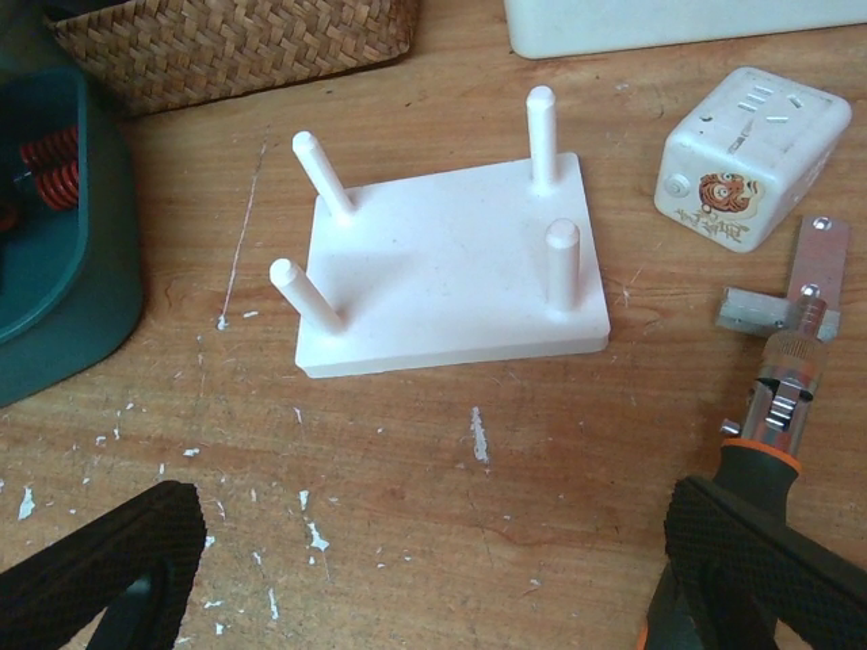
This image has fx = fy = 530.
1. If the end effector wanted to touch the white adapter at (x=745, y=156), how should it shift along each of its own axes? Answer in cm. Roughly is fine. Digits only. Count right and up and forward as positive.
[+13, +4, +16]
2. Would you say the red spring at (x=56, y=183) is less than 60 centimeters from the gripper's fingertips? Reply YES or NO.
YES
